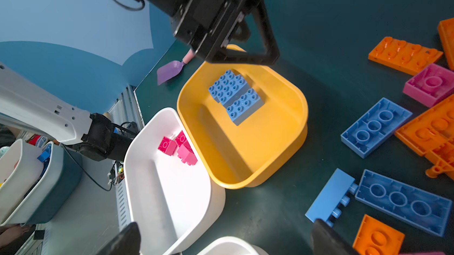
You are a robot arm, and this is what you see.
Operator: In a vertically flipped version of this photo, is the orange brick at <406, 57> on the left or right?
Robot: right
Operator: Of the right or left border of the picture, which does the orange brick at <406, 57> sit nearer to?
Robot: right
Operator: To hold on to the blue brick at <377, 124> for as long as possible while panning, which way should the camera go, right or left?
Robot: right
